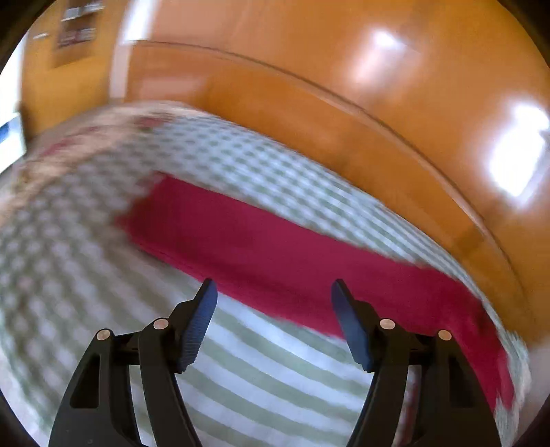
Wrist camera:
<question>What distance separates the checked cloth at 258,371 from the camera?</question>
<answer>5.8 inches</answer>
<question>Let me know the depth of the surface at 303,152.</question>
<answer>17.9 inches</answer>
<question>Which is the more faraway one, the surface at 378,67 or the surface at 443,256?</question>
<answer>the surface at 443,256</answer>
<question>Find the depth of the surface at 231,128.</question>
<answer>15.5 inches</answer>
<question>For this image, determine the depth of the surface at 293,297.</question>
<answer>8.1 inches</answer>
